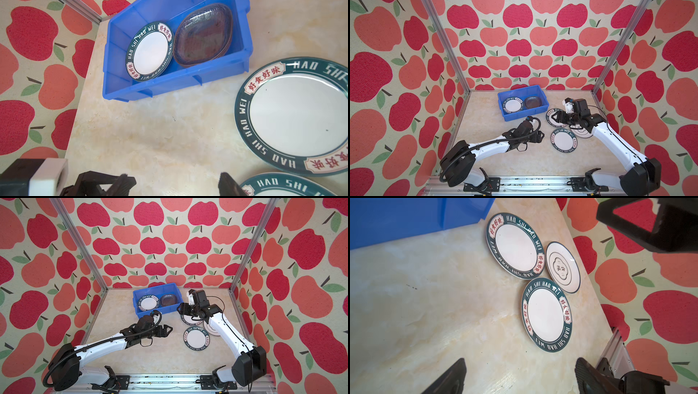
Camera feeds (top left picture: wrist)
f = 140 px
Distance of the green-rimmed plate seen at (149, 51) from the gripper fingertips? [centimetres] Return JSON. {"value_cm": 39.3}
